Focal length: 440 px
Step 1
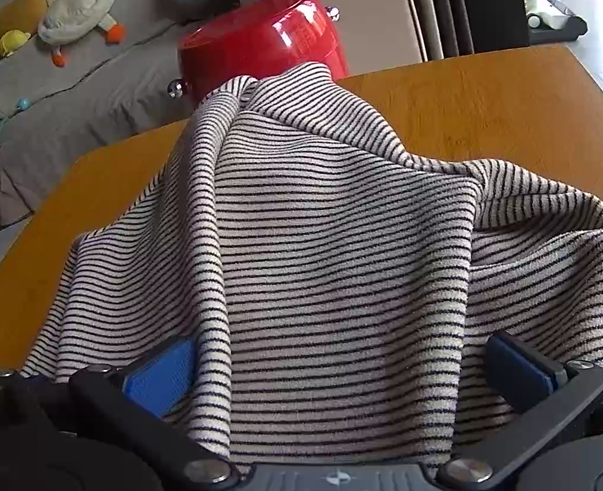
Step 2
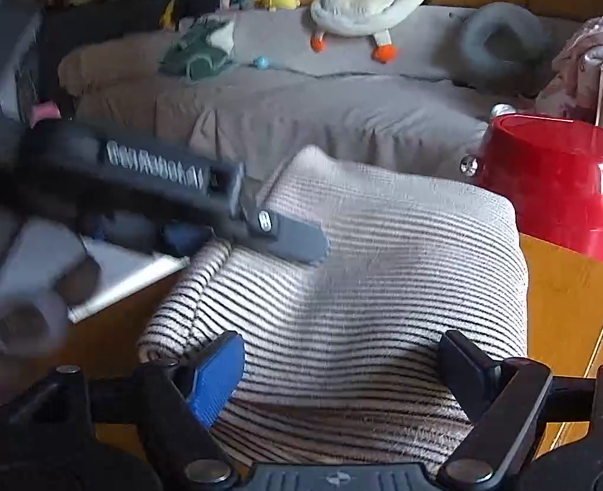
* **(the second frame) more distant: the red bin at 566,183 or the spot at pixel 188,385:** the red bin at 566,183
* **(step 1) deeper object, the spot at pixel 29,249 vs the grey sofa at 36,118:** the grey sofa at 36,118
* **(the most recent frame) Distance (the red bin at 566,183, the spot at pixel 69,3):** 2.721 meters
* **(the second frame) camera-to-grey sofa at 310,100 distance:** 1.181 meters
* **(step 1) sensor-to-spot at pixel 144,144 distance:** 0.429 meters
